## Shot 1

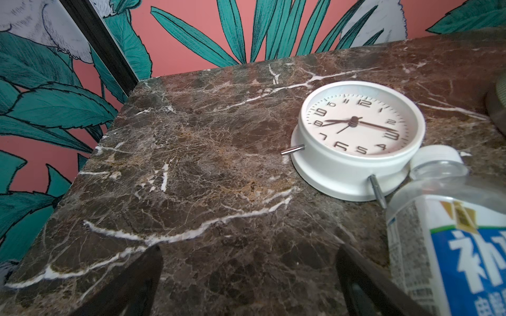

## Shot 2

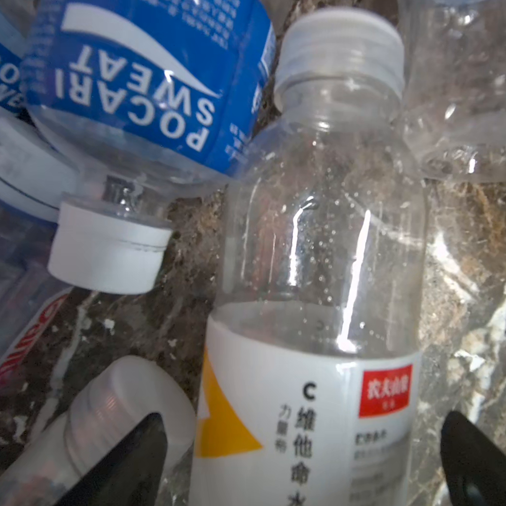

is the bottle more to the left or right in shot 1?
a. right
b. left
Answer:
a. right
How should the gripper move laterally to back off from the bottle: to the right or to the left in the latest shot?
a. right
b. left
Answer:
a. right
